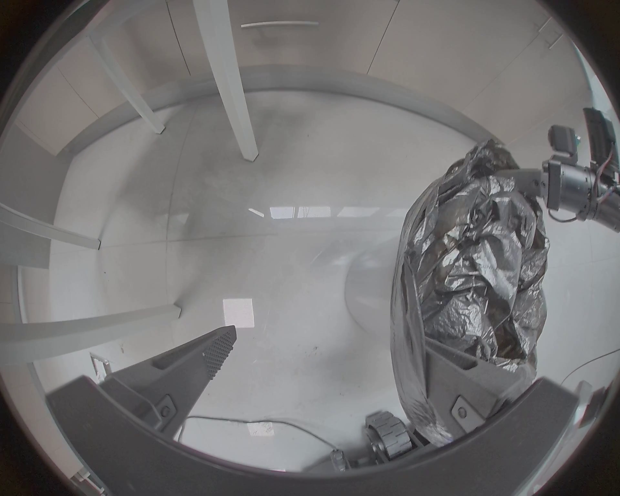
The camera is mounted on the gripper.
- more distant: the surface at (266, 187) or the surface at (205, 291): The surface at (266, 187)
- proximity winner the surface at (343, 158) vs the surface at (173, 287): The surface at (173, 287)
- measured depth of the surface at (193, 276): 28.2 centimetres
- the surface at (260, 312) distance from viewpoint: 28.9 centimetres
- direct distance the surface at (173, 287)–the surface at (205, 291): 7.6 centimetres
- dist the surface at (266, 187) to the surface at (260, 312): 24.7 centimetres
- camera range to the surface at (255, 133): 34.4 centimetres
